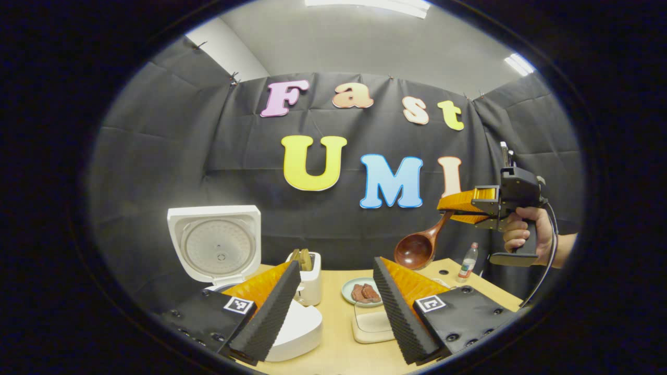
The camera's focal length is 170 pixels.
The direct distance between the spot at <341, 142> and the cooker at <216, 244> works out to 77.7 centimetres.
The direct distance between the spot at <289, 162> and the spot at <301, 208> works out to 28.8 centimetres.
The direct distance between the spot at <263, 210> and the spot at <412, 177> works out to 84.7 centimetres.
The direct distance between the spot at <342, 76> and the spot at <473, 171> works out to 114.8 centimetres.
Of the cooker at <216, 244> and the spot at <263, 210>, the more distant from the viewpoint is the spot at <263, 210>.
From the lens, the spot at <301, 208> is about 86.0 centimetres away.
